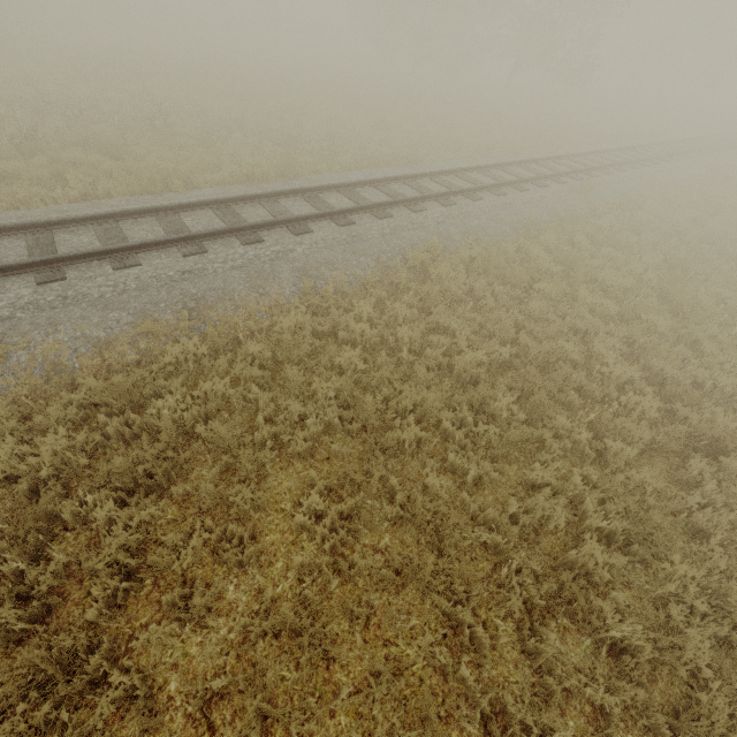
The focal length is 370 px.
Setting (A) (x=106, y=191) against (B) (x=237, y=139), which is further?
(B) (x=237, y=139)

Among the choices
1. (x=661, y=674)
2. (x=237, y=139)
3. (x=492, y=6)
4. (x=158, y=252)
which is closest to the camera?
(x=661, y=674)

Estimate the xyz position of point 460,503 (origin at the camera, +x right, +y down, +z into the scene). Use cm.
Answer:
(125, 185, 505)

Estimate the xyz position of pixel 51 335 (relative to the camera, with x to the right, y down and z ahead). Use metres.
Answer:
(-4.87, -0.50, 5.65)

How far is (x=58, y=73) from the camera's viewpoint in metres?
18.7

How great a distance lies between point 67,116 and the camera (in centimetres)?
1377

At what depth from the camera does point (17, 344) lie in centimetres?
545

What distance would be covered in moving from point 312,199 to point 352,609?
9424 millimetres

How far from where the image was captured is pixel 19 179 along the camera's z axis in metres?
10.2

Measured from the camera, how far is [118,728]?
321 cm

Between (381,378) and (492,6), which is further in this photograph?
(492,6)

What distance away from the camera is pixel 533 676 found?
3.80 meters

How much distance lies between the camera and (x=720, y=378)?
6.93m

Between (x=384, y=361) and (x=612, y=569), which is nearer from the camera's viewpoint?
(x=612, y=569)

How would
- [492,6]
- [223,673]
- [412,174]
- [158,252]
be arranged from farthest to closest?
[492,6] > [412,174] > [158,252] > [223,673]

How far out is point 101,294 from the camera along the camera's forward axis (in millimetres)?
6391

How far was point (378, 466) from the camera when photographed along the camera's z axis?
5168mm

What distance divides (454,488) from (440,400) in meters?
1.31

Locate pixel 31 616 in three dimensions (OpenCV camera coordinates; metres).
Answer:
(-3.25, 2.40, 3.56)

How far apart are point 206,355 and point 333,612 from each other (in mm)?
4153

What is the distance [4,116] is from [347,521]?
18.7 m

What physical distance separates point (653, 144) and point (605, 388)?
74.4 ft
